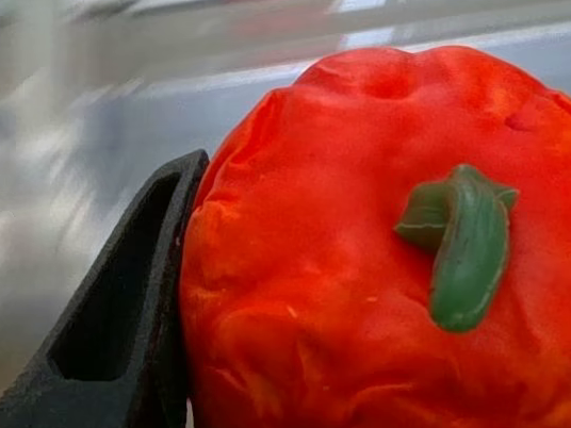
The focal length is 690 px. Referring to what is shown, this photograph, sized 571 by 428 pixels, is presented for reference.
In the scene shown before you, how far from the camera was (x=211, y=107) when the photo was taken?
1.566ft

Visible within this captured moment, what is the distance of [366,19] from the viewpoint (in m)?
0.44

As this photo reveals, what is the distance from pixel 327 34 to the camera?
0.44m

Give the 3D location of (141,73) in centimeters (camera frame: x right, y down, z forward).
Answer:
(-9.0, -9.0, 44.7)

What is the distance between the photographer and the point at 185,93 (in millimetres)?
459

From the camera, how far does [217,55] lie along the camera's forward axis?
0.45 meters

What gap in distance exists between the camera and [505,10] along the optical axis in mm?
433

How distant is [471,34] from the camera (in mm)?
432

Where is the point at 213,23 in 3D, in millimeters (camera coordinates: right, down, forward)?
(-46, -125, 455)

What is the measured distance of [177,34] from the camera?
45.4cm

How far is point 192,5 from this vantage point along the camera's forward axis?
1.515ft
